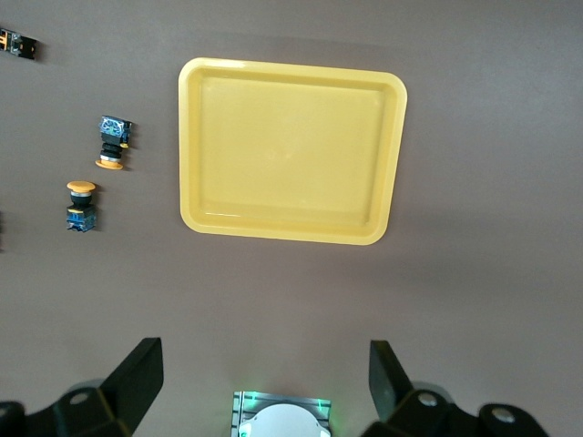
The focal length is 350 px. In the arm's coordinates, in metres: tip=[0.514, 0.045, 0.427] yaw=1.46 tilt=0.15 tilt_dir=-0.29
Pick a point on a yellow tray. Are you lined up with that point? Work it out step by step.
Yellow tray: pixel (290, 146)
Spot straight below the gripper: (291, 187)
Error right in the picture ~ -0.001 m
Error up in the picture ~ 0.067 m
Picture right, in the arm's axes = (cos(yaw), sin(yaw)) = (cos(1.46), sin(1.46)) = (0.111, 0.994)
Picture up, in the arm's axes = (-sin(yaw), cos(yaw)) = (-0.994, 0.111)
Move = error right * picture right + error up * picture up = -0.001 * (0.111, 0.994) + 0.067 * (-0.994, 0.111) = (-0.067, 0.006) m
New position = tip + move = (0.514, 0.045) + (-0.067, 0.006) = (0.447, 0.051) m
Distance to move = sqrt((-0.067)**2 + 0.006**2) = 0.067 m
Lined up (within 0.02 m)? 0.067 >= 0.02, so no
